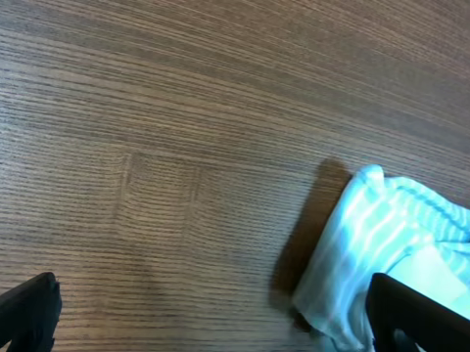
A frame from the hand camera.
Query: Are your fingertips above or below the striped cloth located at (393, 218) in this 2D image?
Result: below
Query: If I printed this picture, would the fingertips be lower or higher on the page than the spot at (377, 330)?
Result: higher
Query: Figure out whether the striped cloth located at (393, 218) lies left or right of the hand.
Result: right
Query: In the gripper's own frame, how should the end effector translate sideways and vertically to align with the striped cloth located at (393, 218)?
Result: 0.101 m to the right, 0.028 m down
